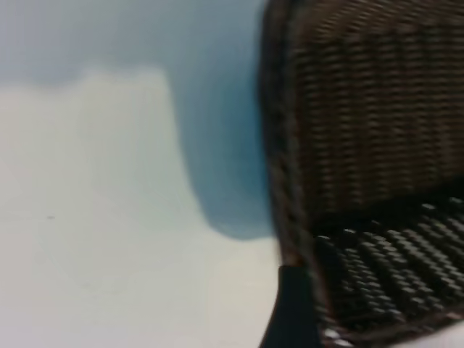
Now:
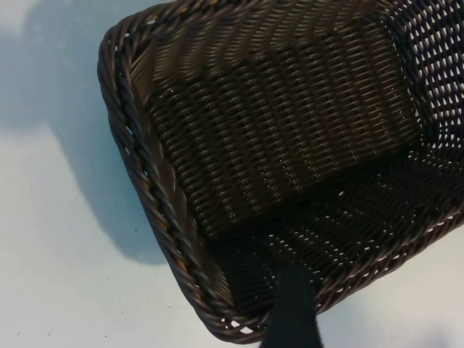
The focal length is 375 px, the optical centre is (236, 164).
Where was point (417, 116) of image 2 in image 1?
out of view
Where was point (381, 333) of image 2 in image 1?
out of view
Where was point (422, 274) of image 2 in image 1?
out of view
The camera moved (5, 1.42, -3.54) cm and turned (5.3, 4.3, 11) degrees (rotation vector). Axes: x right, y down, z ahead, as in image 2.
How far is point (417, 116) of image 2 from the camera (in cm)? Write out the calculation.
In image 1: out of view, so can't triangulate
Depth ≈ 16.4 cm
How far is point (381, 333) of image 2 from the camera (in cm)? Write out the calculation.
In image 1: out of view, so can't triangulate
Depth ≈ 18.9 cm
